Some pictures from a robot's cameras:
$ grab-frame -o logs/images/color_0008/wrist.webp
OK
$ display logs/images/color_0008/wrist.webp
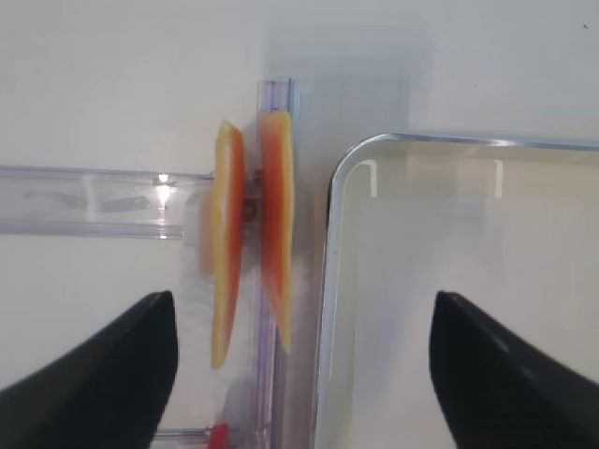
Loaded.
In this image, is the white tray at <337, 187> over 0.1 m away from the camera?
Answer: Yes.
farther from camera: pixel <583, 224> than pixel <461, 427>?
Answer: Yes.
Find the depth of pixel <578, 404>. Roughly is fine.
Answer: About 0.07 m.
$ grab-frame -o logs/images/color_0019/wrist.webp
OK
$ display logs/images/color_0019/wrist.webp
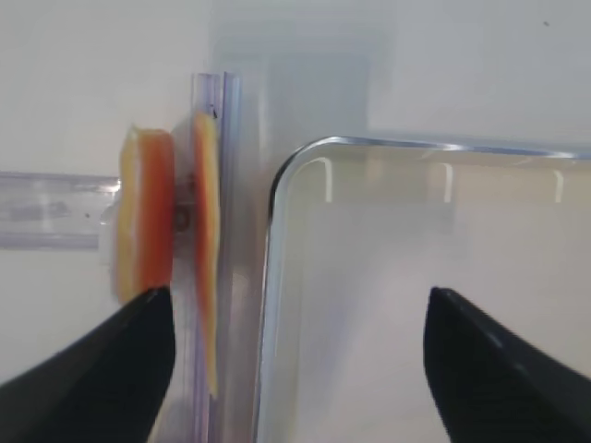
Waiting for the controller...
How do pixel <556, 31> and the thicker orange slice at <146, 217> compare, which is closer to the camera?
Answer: The thicker orange slice at <146, 217> is closer.
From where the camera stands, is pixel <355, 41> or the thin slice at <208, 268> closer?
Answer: The thin slice at <208, 268>, I think.
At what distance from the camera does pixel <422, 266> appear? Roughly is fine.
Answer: It's about 0.25 m away.
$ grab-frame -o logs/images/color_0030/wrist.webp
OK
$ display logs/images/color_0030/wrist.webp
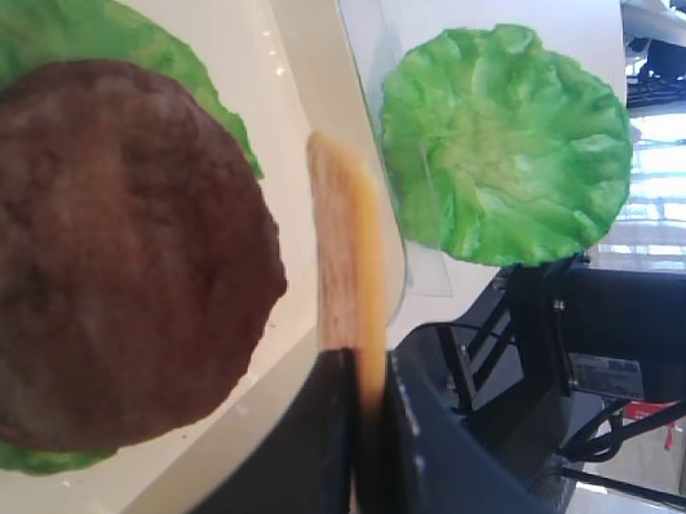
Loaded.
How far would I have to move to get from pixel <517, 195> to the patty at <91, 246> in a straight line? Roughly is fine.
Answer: Close to 0.20 m.
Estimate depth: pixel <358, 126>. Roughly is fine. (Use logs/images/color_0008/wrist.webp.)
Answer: Roughly 0.24 m from the viewpoint.
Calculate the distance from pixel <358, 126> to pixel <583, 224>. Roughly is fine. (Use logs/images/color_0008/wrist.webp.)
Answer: ~0.14 m
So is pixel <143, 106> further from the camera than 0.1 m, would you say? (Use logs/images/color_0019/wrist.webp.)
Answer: Yes.
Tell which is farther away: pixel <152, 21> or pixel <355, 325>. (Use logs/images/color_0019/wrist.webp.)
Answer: My answer is pixel <355, 325>.
